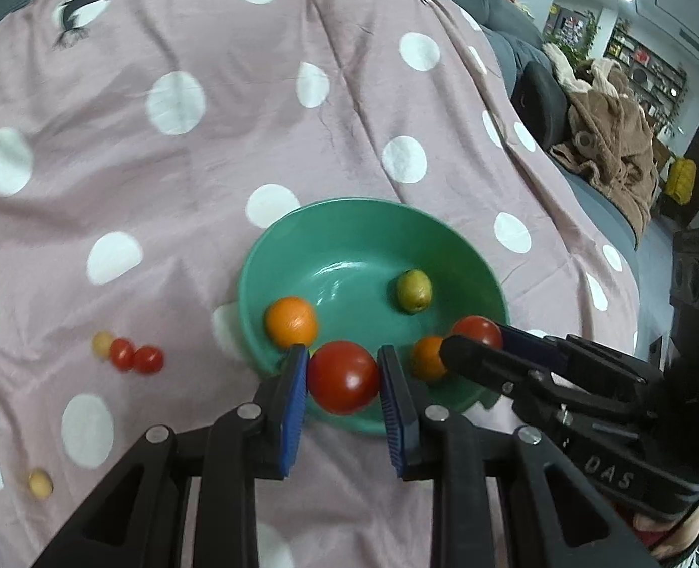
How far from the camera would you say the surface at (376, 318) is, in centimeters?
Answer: 29.3
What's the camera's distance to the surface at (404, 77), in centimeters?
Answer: 37.9
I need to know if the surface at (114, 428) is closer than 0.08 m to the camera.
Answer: no
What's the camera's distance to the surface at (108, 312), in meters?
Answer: 0.229
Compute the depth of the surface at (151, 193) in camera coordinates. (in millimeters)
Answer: 278
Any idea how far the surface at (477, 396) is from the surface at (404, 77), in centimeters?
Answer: 43.1
